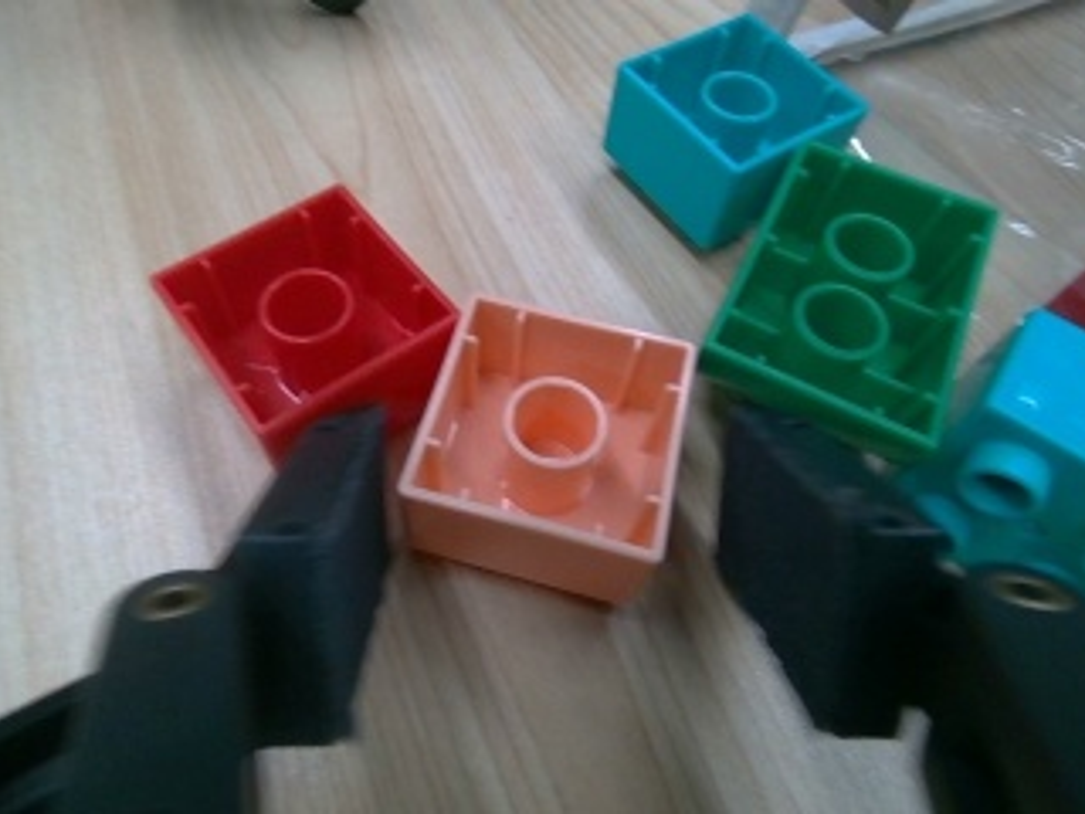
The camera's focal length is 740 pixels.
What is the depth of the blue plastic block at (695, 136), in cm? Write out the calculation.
Physical span ≈ 3.6 cm
Opposite edges: (637, 188), (795, 49)
Span in the image = sqrt((795 - 637)^2 + (188 - 49)^2) = 210 px
Depth = focal length * physical span / span in the image = 740 * 3.6 / 210 = 12.7 cm
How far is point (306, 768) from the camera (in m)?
0.094
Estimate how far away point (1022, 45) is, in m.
0.173
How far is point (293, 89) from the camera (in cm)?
15.7
